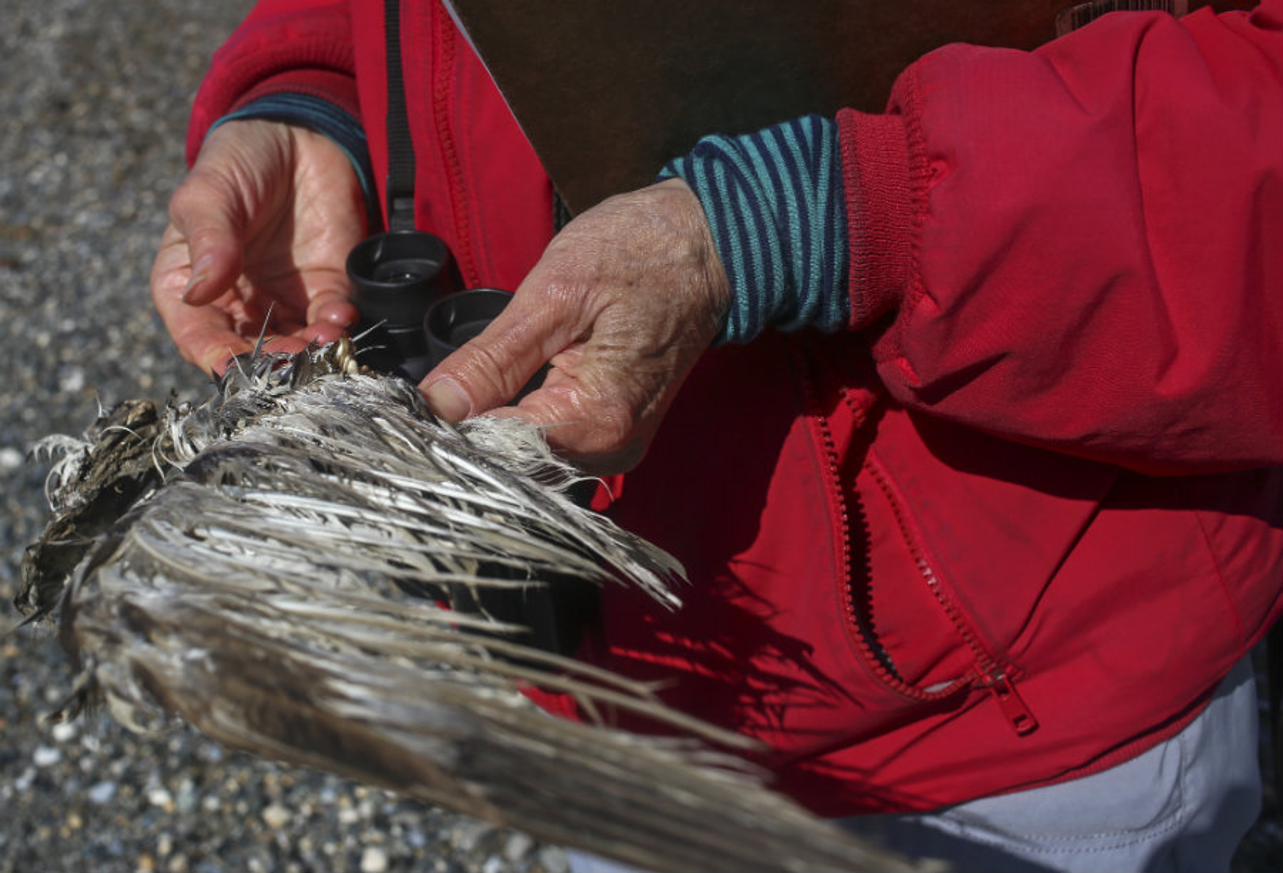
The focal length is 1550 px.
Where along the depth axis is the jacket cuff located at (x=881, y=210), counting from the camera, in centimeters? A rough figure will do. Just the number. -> 50
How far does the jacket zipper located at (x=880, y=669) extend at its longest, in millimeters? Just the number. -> 160
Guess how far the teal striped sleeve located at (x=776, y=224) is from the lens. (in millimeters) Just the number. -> 511
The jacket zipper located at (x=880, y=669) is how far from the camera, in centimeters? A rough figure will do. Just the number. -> 56
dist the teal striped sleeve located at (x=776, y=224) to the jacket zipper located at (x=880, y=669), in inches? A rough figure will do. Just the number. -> 7
